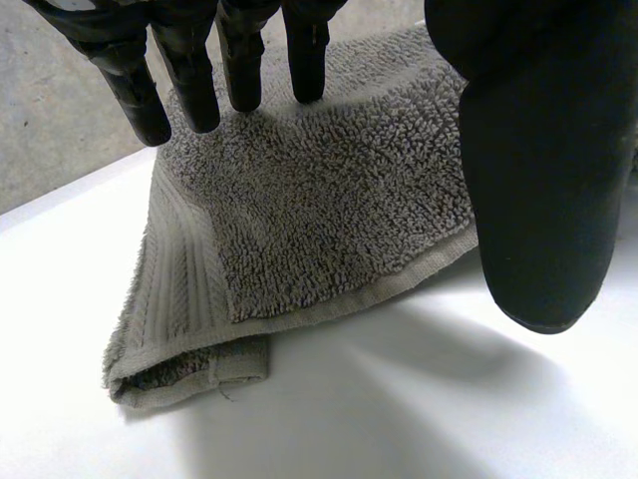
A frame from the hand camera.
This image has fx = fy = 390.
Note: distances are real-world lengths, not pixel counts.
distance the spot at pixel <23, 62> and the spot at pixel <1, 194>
Somewhere around 19.4 centimeters.

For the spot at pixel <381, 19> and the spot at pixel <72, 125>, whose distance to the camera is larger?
Farther: the spot at pixel <381, 19>

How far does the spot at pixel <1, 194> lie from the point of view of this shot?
Looks like 57.9 centimeters.

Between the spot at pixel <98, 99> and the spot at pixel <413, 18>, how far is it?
They're about 69.9 centimeters apart.

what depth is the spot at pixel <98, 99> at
Roughly 61.2 centimeters from the viewpoint.

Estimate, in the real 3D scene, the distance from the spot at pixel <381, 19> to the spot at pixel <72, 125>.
I'd say 65.3 centimeters.

